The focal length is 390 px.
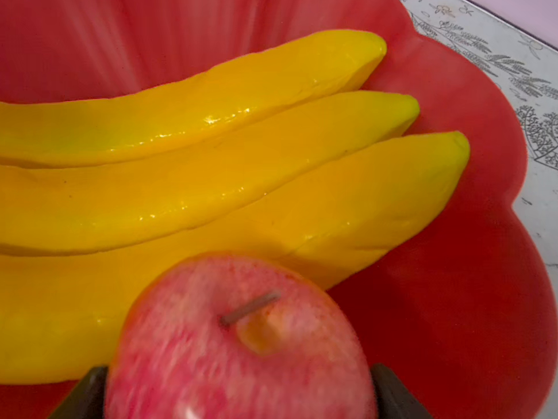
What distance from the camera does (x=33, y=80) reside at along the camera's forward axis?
0.168 meters

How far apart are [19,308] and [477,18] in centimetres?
32.0

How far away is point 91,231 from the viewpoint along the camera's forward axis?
0.129 metres

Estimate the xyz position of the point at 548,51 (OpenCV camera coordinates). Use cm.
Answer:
(18.3, -10.3, 27.7)

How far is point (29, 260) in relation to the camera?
0.114 metres

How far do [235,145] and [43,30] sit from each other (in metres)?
0.117

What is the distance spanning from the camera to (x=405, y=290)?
157mm

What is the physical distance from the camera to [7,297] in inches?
4.03

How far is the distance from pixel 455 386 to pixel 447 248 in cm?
4.7

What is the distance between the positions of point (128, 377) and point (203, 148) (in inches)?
3.52

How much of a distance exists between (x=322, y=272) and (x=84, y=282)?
0.075m

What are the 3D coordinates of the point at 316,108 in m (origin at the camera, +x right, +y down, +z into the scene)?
(0.014, -0.037, 0.148)

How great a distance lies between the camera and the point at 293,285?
0.316ft

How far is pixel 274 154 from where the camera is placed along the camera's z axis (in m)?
0.140

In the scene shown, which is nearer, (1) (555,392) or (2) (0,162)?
(2) (0,162)

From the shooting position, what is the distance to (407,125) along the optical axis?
5.75 inches

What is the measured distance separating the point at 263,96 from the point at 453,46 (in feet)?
0.574

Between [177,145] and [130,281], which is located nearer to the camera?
[130,281]

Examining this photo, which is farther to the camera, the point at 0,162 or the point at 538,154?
the point at 538,154

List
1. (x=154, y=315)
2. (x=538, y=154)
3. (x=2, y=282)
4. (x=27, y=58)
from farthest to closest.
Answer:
(x=538, y=154) → (x=27, y=58) → (x=2, y=282) → (x=154, y=315)

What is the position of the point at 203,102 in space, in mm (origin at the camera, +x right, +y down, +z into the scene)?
(-33, -43, 158)

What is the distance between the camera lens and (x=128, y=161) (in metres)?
0.148

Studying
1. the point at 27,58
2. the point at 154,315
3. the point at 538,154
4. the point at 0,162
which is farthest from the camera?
the point at 538,154
